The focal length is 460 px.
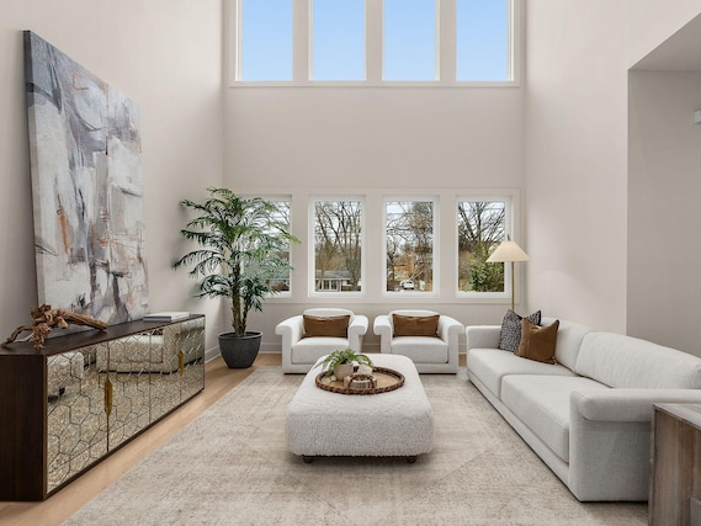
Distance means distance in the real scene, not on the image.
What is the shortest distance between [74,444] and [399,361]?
2.49 m

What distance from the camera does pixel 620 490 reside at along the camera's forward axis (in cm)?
237

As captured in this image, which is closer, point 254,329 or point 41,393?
point 41,393

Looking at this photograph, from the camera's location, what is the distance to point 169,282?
510 cm

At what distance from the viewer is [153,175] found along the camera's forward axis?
15.6ft

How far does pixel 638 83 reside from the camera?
3729 mm

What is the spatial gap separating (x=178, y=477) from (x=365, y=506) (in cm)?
115

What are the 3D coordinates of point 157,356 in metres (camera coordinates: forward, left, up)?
(3.67, 1.51, -0.73)

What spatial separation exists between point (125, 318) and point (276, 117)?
3811 mm

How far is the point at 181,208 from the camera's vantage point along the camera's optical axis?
5405mm

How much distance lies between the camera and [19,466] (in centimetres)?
247

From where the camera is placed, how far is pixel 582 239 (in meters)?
4.60

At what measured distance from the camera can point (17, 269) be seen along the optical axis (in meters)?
2.94

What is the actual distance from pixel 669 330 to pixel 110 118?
4921mm

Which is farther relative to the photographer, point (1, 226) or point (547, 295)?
point (547, 295)

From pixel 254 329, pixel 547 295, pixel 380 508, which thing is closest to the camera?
pixel 380 508

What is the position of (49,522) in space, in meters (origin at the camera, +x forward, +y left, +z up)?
(2.28, 1.45, -1.26)

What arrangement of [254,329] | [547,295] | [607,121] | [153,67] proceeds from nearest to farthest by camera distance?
[607,121] < [153,67] < [547,295] < [254,329]

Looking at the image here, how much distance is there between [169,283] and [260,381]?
1452 mm

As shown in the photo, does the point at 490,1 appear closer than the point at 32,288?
No

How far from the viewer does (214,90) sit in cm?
645

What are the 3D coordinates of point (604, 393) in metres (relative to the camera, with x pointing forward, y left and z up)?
(2.36, -1.32, -0.68)

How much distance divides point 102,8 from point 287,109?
299cm
